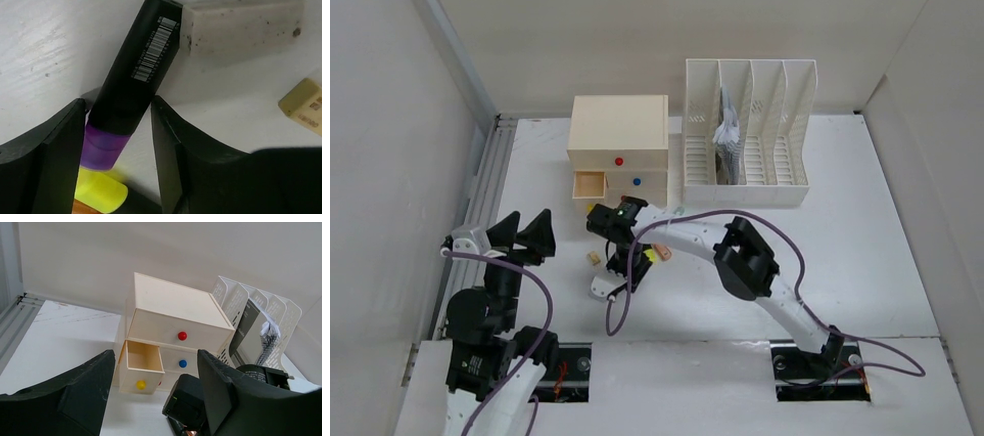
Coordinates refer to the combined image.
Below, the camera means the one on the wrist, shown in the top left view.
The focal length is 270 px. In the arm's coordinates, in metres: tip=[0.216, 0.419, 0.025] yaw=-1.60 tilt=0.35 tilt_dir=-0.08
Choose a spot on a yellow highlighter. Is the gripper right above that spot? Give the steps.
Yellow highlighter: pixel (102, 191)
Spot straight below the gripper: (117, 103)
Gap right in the picture ≈ -0.011 m
Gap up in the picture ≈ -0.059 m
Picture right, in the arm's axes = (cos(yaw), sin(yaw)) = (cos(-1.60), sin(-1.60)) = (-0.029, -1.000)
Picture up, in the arm's axes = (-sin(yaw), cos(yaw)) = (1.000, -0.029)
Move = gap right × picture right + gap up × picture up = -0.011 × (-0.029, -1.000) + (-0.059) × (1.000, -0.029) = (-0.059, 0.013) m
New position = tip + move = (0.216, 0.419) + (-0.059, 0.013) = (0.157, 0.432) m
Distance to move = √((-0.059)² + 0.013²) = 0.060 m
Lined up (within 0.02 m)? 0.060 ≥ 0.02, so no
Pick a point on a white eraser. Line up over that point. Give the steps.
White eraser: pixel (240, 26)
Spot straight below the gripper: (117, 103)
Gap right in the picture ≈ 0.056 m
Gap up in the picture ≈ 0.049 m
Picture right, in the arm's axes = (cos(yaw), sin(yaw)) = (cos(-1.60), sin(-1.60)) = (-0.029, -1.000)
Picture up, in the arm's axes = (-sin(yaw), cos(yaw)) = (1.000, -0.029)
Move = gap right × picture right + gap up × picture up = 0.056 × (-0.029, -1.000) + 0.049 × (1.000, -0.029) = (0.047, -0.057) m
New position = tip + move = (0.216, 0.419) + (0.047, -0.057) = (0.263, 0.362) m
Distance to move = √(0.047² + (-0.057)²) = 0.074 m
Lined up to begin with (within 0.02 m)? 0.074 ≥ 0.02, so no
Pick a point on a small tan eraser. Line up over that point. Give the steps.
Small tan eraser: pixel (311, 106)
Spot straight below the gripper: (117, 103)
Gap right in the picture ≈ 0.101 m
Gap up in the picture ≈ 0.004 m
Picture right, in the arm's axes = (cos(yaw), sin(yaw)) = (cos(-1.60), sin(-1.60)) = (-0.029, -1.000)
Picture up, in the arm's axes = (-sin(yaw), cos(yaw)) = (1.000, -0.029)
Move = gap right × picture right + gap up × picture up = 0.101 × (-0.029, -1.000) + 0.004 × (1.000, -0.029) = (0.001, -0.101) m
New position = tip + move = (0.216, 0.419) + (0.001, -0.101) = (0.217, 0.318) m
Distance to move = √(0.001² + (-0.101)²) = 0.101 m
Lined up to begin with (within 0.02 m)? 0.101 ≥ 0.02, so no
